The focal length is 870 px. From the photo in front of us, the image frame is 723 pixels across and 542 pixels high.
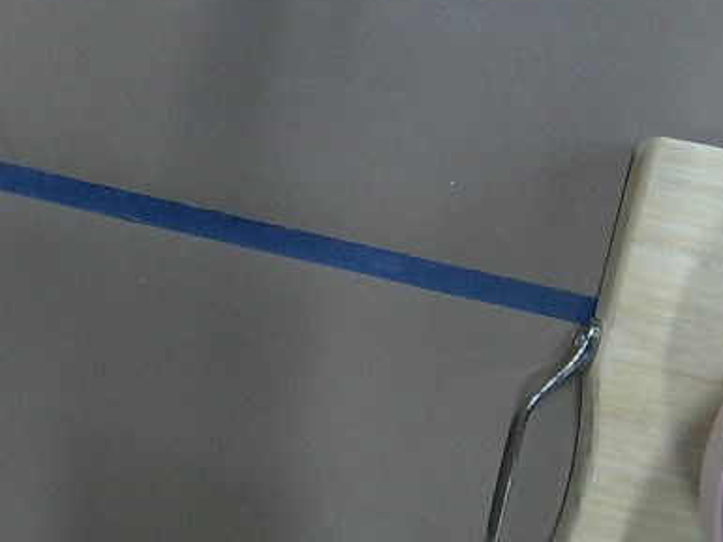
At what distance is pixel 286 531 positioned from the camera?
30.3 cm

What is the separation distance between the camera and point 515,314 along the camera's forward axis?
11.84 inches

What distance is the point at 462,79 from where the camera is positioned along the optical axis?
29.8 centimetres

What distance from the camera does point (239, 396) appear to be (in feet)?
0.987

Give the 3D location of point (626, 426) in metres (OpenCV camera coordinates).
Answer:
(0.086, 0.051, 0.288)

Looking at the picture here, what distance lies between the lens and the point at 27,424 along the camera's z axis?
11.81 inches

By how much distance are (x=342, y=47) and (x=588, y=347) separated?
0.428ft

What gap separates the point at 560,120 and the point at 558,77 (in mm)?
14

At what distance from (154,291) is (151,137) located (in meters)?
0.053

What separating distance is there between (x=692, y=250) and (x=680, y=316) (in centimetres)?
2.1

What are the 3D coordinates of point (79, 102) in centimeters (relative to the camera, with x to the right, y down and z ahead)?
(-9.7, -5.8, 29.6)

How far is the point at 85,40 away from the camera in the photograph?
29.6 cm

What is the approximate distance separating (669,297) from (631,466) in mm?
56

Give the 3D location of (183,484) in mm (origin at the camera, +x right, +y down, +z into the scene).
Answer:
(-63, 76, 302)

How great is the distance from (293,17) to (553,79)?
3.53 inches

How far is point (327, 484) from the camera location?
0.992 feet

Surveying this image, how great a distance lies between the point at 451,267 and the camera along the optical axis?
0.300 m

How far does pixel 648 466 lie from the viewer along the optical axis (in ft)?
0.945
